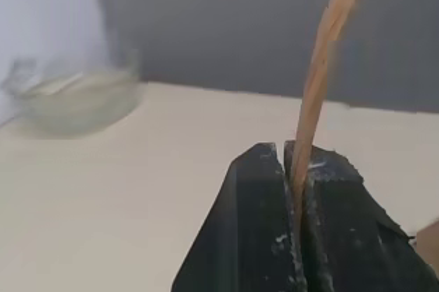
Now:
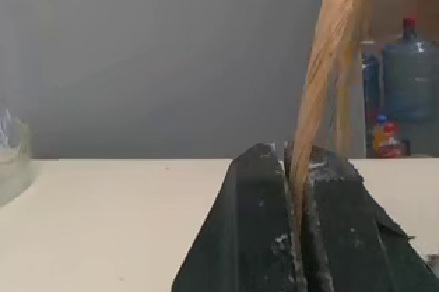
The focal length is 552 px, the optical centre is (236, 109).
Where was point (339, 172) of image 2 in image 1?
on the gripper
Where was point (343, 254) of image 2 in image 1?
on the gripper
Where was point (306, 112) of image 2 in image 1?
moved
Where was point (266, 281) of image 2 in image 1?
on the gripper
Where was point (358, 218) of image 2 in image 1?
on the gripper
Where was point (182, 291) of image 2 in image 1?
on the gripper
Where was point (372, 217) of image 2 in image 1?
on the gripper
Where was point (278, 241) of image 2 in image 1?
on the gripper
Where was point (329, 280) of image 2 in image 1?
on the gripper
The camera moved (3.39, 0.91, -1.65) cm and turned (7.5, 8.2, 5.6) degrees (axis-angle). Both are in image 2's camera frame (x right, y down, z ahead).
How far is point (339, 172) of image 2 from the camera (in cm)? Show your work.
In image 1: it moves with the camera, so can't triangulate
Estimated depth ≈ 7.9 cm
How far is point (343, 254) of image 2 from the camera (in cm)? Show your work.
In image 1: it moves with the camera, so can't triangulate
Estimated depth ≈ 6.5 cm
